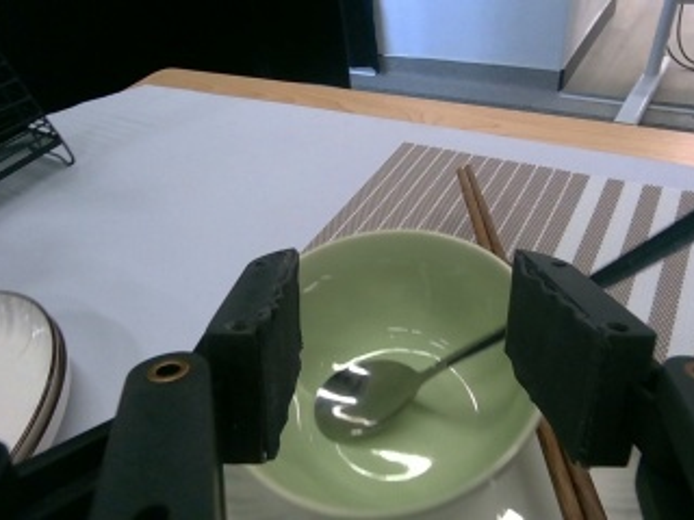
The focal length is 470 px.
Operator: the depth at the green bowl located at column 393, row 308?
[a] 22.8 centimeters [b] 34.0 centimeters
Robot: a
Operator: Could you estimate how far the spot at column 174, row 235 is from the camera?
[a] 10.1 centimeters [b] 19.3 centimeters [c] 5.3 centimeters [d] 37.0 centimeters
Robot: d
Operator: Please determine how far apart the spot at column 174, row 235 and the spot at column 645, row 154 are.
[a] 37.4 centimeters [b] 19.2 centimeters [c] 72.9 centimeters
Robot: a
